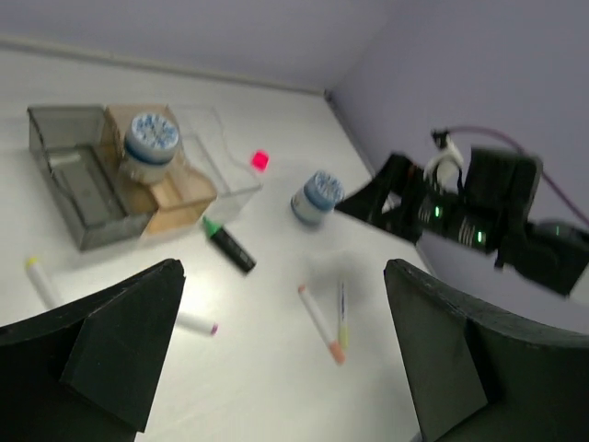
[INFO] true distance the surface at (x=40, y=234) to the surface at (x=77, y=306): 36.5 cm
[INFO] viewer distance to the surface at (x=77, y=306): 9.4 cm
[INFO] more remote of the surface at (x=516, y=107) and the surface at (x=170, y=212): the surface at (x=516, y=107)
